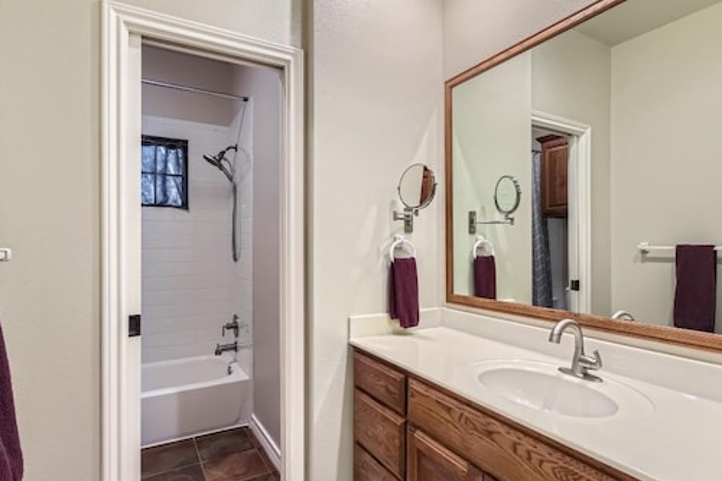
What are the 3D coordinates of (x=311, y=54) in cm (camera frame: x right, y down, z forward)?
(-22, -83, 174)

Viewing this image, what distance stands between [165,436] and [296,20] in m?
2.48

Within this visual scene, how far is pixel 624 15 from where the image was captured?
130 cm

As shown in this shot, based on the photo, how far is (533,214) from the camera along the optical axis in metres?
1.68

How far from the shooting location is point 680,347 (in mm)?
1125

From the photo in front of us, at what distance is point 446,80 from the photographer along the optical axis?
204 cm

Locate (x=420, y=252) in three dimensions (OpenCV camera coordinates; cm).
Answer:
(32, 6, 200)

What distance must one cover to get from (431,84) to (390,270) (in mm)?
1009

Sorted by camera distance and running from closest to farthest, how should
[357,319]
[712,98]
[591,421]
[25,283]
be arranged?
[591,421] → [712,98] → [25,283] → [357,319]

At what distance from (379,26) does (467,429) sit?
70.1 inches

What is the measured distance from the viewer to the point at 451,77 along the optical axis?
6.59ft

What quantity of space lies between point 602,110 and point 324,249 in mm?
1218

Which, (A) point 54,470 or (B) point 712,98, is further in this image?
(A) point 54,470

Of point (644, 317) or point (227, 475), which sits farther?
point (227, 475)

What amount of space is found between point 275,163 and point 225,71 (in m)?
1.39

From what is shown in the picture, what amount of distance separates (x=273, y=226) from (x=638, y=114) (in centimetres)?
179

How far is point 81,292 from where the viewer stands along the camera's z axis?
1.38 m

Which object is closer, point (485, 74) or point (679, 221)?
point (679, 221)

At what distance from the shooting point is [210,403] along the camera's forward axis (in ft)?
8.23

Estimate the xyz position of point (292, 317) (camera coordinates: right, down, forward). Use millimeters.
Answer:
(-305, 344, 1716)

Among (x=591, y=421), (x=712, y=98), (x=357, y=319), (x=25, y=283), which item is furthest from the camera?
(x=357, y=319)

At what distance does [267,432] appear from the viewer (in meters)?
2.29

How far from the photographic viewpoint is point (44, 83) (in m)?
1.33
